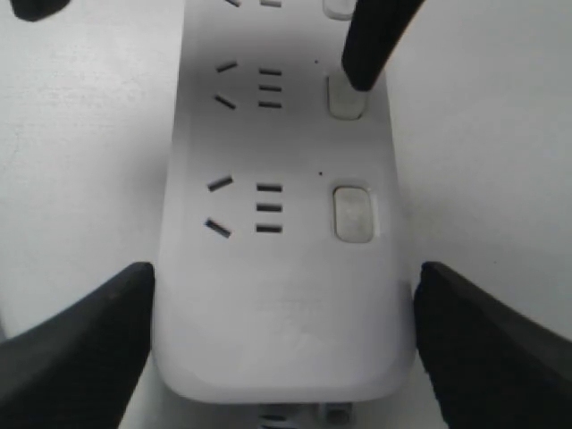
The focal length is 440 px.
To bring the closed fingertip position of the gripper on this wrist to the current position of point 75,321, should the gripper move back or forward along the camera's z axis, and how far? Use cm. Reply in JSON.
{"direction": "back", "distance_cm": 3.6}

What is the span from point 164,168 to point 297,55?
6.1 centimetres

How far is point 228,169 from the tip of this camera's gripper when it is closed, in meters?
0.042

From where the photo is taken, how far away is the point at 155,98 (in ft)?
0.549

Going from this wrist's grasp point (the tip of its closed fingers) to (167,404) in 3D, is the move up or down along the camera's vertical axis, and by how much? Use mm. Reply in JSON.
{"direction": "down", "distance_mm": 31}

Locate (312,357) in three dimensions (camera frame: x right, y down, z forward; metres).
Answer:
(0.007, 0.039, 0.105)

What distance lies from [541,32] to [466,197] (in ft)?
0.326

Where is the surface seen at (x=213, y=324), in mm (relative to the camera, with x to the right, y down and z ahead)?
(-17, 31, 104)

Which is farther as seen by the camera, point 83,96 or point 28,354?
point 83,96

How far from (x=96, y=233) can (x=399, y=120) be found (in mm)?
122

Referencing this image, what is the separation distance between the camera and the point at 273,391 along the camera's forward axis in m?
0.101

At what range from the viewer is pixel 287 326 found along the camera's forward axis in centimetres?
10.6

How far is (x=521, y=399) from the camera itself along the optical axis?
6.9 cm

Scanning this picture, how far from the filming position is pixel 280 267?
11.2 cm

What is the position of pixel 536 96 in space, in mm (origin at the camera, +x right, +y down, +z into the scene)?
(111, -43, 195)

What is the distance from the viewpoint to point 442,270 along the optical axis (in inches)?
4.34

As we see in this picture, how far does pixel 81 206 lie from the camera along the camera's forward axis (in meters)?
0.149

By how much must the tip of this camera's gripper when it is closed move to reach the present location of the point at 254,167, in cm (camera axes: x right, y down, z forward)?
(-1.0, -3.9, 0.2)

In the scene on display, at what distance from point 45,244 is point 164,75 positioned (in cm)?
7.5

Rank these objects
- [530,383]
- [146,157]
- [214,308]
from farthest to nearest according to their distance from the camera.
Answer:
[146,157] > [214,308] > [530,383]

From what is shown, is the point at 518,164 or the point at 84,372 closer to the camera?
the point at 84,372

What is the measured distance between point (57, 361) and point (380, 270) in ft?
0.252

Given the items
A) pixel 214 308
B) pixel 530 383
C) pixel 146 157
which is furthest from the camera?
pixel 146 157

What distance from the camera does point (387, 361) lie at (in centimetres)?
10.7

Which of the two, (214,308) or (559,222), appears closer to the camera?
(214,308)

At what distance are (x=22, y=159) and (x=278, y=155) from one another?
0.094 m

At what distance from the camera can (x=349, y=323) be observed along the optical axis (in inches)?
4.29
